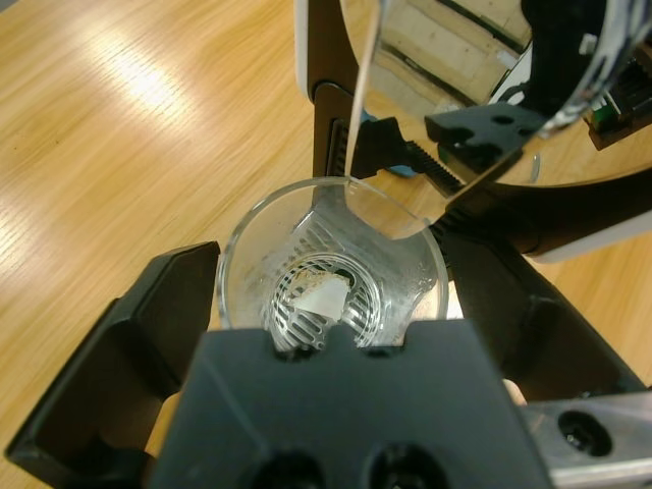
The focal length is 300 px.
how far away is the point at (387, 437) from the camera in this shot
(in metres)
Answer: 0.042m
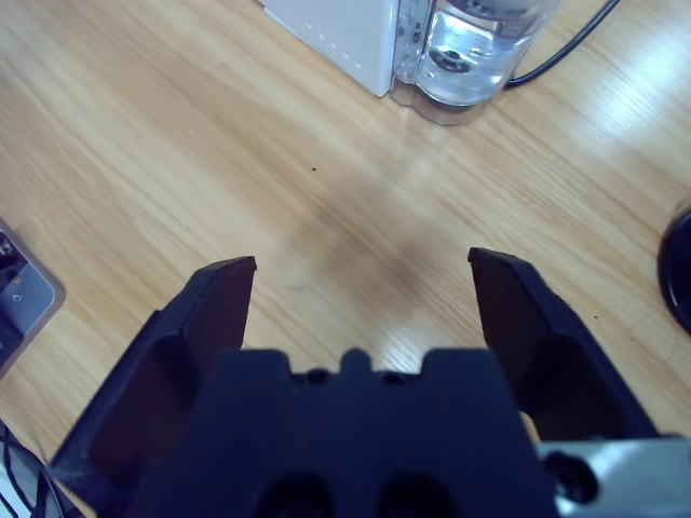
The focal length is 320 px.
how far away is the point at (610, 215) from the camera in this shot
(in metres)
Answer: 0.233m
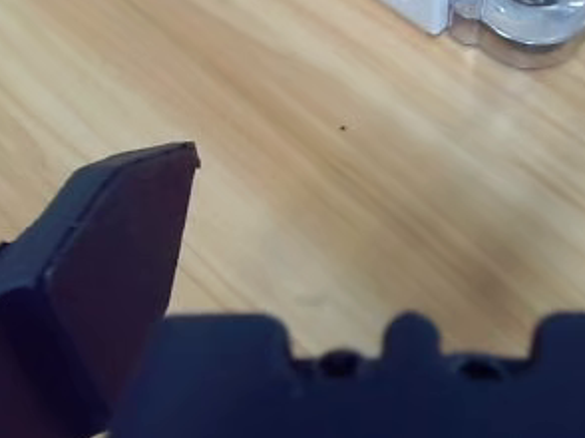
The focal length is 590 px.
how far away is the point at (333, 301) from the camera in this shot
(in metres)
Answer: 0.287m
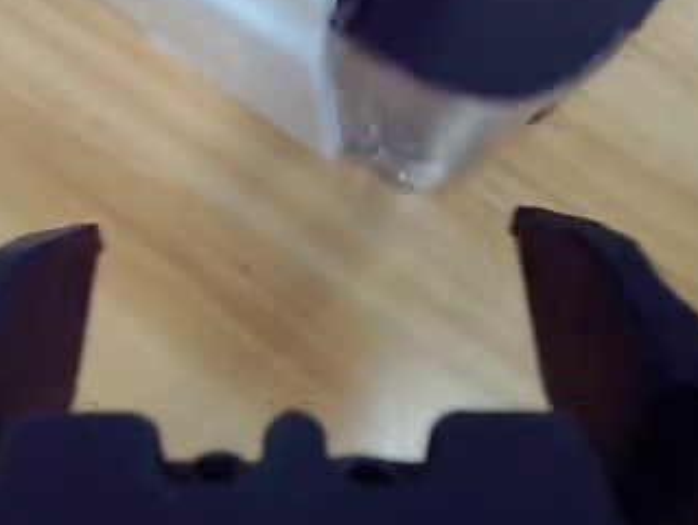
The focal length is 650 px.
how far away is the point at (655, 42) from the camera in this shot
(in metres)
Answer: 0.355m
